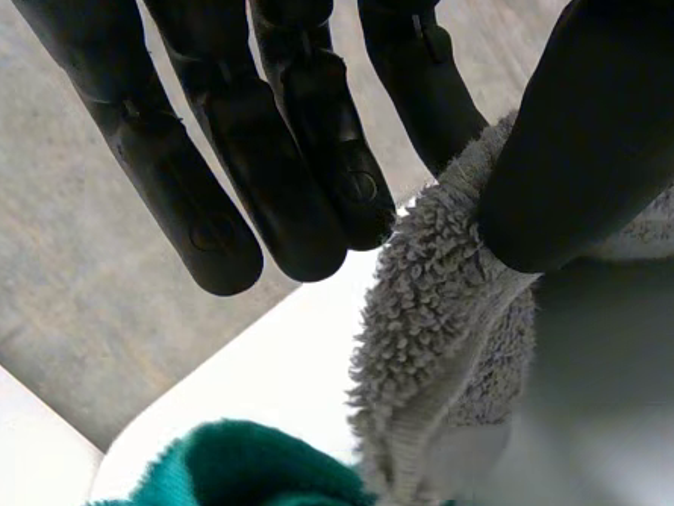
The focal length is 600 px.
**Question:** The point at (91, 415) to the point at (234, 496), how far? Measure in centimetres. Roughly is fine. Return JSON.
**Answer:** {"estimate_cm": 48}

**Question:** Can you tell how far the point at (96, 171) is from the camera? Measure in centimetres. Roughly is fine. Return JSON.
**Answer:** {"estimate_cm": 55}

**Question:** Could you tell me how far apart the point at (565, 500) and the point at (323, 497) really are? Measure in centimetres. Roughly is fine. Return JSON.
**Answer:** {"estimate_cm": 9}

**Question:** What is the true 3D distance from the point at (62, 96) to the point at (358, 49)? Measure in centimetres. Roughly is fine. Return JSON.
**Answer:** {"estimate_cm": 26}

